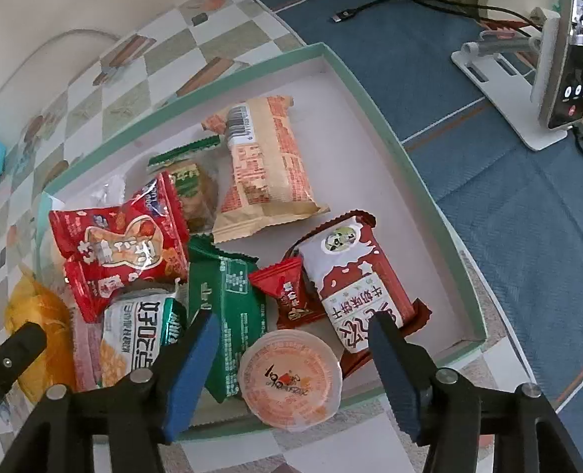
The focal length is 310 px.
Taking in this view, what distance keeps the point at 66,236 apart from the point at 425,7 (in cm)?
38.1

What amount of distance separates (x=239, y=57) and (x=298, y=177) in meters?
0.168

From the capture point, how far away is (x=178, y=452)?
15.9 cm

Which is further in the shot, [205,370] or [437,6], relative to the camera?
[437,6]

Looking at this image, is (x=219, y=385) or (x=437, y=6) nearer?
(x=219, y=385)

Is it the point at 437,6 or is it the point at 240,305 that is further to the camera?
the point at 437,6

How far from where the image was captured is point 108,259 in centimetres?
14.3

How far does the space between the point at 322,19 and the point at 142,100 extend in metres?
0.202

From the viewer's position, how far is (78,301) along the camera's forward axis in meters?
0.148

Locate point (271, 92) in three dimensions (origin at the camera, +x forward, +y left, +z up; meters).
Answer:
(0.226, 0.016, 0.115)

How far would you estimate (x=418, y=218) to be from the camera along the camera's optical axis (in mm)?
171

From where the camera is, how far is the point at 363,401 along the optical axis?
124 millimetres

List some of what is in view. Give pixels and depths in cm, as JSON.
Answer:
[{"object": "orange jelly cup", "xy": [290, 382], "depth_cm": 12.7}]

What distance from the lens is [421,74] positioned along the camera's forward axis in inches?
8.28

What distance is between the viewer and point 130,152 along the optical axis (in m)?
0.235

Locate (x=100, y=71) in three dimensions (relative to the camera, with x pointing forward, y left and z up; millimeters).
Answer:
(316, 263, 227)

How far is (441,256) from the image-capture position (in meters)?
0.158

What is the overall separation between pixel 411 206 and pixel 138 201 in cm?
16.3
